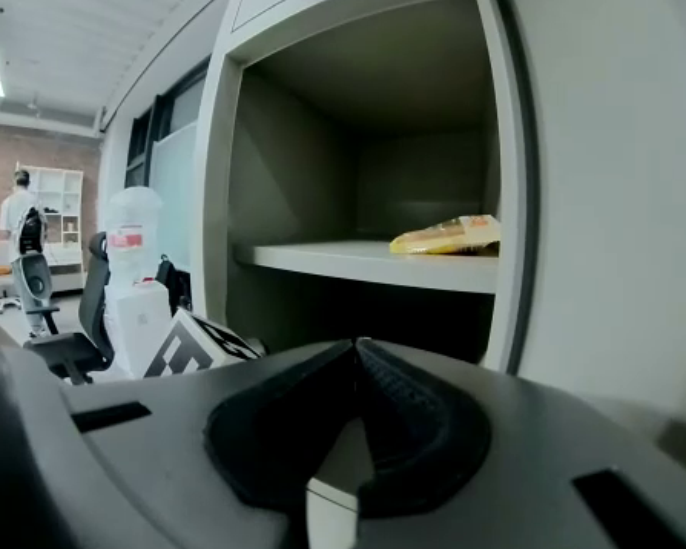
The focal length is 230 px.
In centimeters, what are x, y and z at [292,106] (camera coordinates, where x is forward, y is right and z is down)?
(29.7, -8.3, -25.7)

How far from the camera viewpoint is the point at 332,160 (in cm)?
42.3

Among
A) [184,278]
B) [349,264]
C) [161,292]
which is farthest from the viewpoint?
[184,278]

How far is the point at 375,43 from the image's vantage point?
0.557ft

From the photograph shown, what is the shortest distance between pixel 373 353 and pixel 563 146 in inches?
4.70

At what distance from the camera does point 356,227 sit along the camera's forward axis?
0.560m

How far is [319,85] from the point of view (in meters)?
0.265

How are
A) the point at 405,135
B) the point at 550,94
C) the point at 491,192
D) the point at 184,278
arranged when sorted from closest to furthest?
the point at 550,94, the point at 491,192, the point at 405,135, the point at 184,278

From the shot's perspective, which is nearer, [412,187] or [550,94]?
[550,94]

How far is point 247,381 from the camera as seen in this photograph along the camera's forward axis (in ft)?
0.246

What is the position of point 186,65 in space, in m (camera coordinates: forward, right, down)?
(1.338, -1.479, -1.794)

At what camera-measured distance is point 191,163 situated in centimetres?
152.2

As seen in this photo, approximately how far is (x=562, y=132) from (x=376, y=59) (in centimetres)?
24.7

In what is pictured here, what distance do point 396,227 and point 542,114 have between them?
0.452 meters

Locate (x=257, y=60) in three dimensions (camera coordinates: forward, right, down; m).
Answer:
(0.172, -0.096, -0.218)

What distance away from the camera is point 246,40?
0.145 metres

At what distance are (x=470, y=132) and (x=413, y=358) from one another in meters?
0.500

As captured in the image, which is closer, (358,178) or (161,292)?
(358,178)

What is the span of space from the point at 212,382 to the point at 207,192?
190mm

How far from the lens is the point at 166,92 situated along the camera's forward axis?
5.618 feet

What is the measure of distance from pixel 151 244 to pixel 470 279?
1373mm

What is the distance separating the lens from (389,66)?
212mm

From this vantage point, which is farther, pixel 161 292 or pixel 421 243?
pixel 161 292
